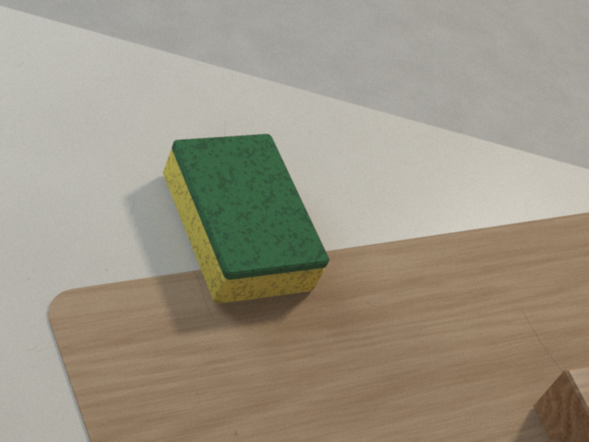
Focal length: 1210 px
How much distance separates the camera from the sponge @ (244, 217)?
23.7 in.

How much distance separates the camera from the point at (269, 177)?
24.6 in.

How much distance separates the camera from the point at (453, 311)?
25.3 in.

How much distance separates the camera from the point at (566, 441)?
23.4 in.

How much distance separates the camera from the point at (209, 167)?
24.2 in.

